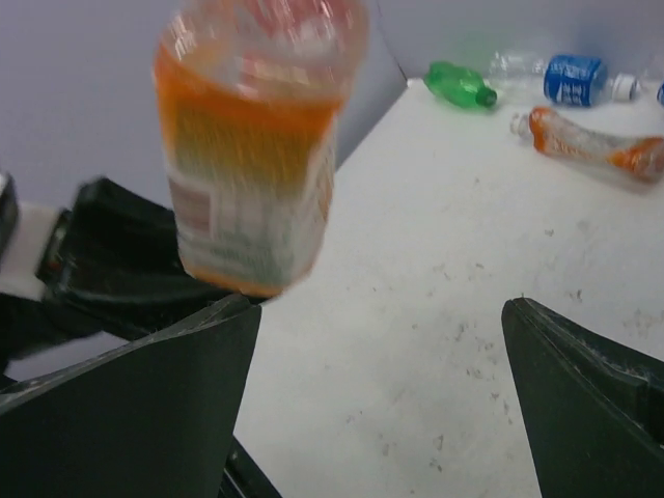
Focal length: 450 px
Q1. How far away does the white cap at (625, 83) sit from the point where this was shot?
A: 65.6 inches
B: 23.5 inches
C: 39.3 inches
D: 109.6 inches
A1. B

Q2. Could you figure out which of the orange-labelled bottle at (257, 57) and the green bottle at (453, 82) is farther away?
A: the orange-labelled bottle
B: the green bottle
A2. B

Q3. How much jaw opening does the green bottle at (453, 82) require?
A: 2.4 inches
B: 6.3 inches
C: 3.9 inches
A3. A

